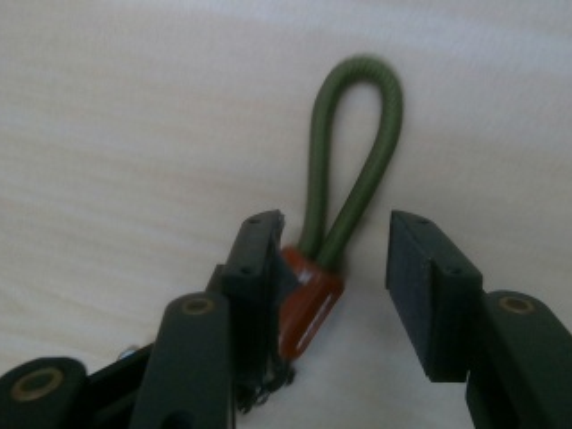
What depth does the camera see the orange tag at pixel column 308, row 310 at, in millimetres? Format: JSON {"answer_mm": 148}
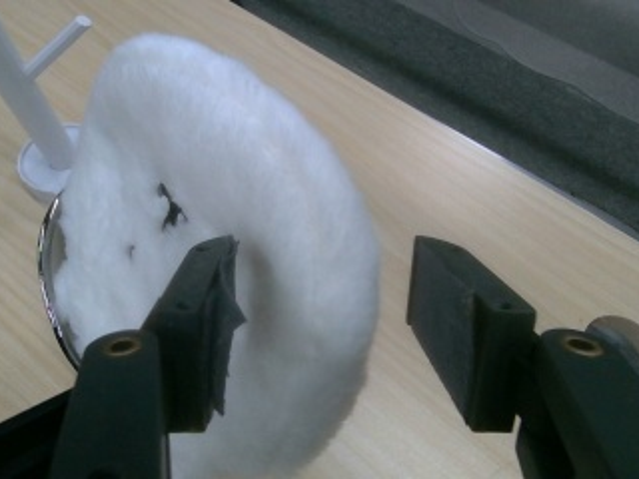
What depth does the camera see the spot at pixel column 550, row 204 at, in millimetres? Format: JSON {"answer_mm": 327}
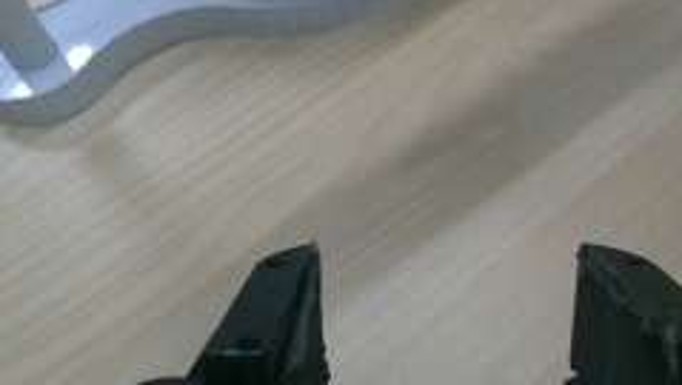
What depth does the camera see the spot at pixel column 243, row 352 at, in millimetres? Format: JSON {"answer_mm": 72}
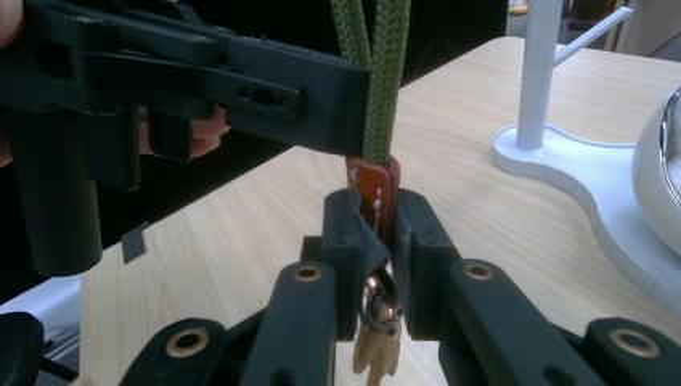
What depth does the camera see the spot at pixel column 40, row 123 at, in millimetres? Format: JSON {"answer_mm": 114}
